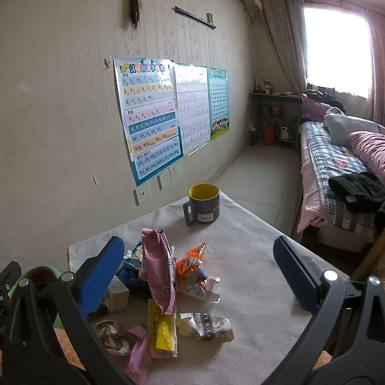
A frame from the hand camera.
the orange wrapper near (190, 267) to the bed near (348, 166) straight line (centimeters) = 87.0
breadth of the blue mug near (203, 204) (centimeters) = 10.2
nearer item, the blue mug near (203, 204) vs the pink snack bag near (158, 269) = pink snack bag
